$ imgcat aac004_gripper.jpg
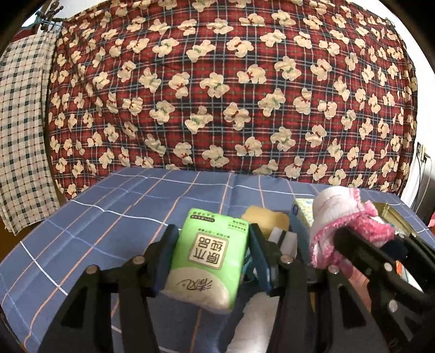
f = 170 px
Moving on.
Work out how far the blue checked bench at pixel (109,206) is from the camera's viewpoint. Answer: 0.296 m.
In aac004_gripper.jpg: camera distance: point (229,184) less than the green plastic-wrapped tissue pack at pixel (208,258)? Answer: No.
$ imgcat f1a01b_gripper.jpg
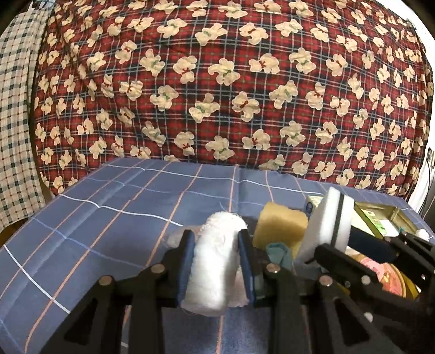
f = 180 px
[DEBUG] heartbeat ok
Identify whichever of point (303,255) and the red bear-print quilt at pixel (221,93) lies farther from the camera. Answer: The red bear-print quilt at pixel (221,93).
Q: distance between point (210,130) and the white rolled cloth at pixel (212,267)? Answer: 0.388 m.
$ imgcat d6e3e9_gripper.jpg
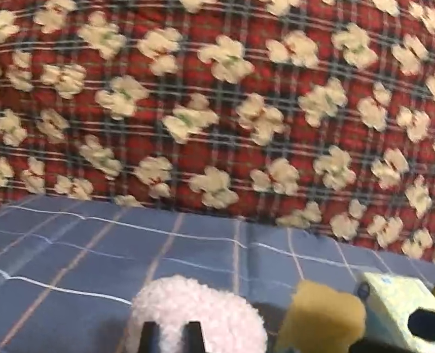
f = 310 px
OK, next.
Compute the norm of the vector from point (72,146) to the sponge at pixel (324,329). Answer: 0.461 m.
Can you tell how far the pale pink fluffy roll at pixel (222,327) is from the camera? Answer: 0.123 m.
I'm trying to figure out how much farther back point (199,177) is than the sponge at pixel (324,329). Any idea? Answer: 0.285 m.
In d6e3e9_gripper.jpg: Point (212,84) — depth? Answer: 0.443 m.
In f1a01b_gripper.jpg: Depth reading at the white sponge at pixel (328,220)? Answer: 0.112 m.
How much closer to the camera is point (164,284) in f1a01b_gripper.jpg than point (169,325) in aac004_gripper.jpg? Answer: 0.048 m.
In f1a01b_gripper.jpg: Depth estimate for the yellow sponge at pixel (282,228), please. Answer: 0.192 m.
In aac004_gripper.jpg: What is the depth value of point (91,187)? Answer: 0.367 m.
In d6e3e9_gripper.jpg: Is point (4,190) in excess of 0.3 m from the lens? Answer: Yes.
